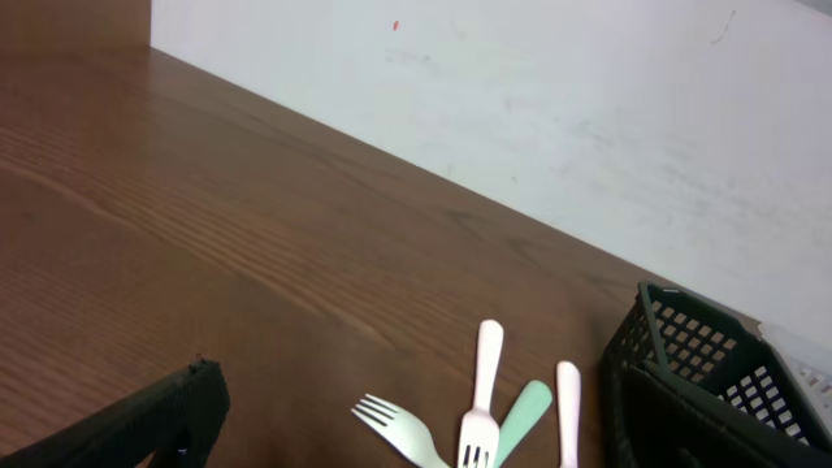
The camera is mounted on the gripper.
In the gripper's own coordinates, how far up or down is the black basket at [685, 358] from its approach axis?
down 20.3 cm

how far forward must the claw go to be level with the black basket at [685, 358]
22.9 cm

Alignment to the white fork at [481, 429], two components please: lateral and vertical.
right 4.5 cm, then down 18.5 cm

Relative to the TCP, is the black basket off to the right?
yes

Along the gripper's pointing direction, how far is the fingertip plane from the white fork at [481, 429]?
13.8 cm

